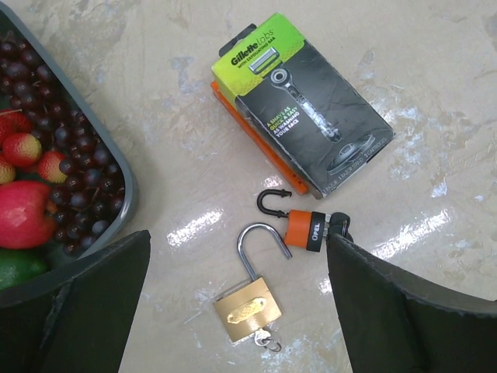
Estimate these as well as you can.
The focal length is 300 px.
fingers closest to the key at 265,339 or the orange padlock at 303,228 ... The orange padlock
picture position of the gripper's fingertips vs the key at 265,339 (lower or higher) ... Higher
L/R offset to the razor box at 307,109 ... 6.4 cm right
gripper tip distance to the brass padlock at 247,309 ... 22.9 cm
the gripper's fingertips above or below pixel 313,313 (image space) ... Above
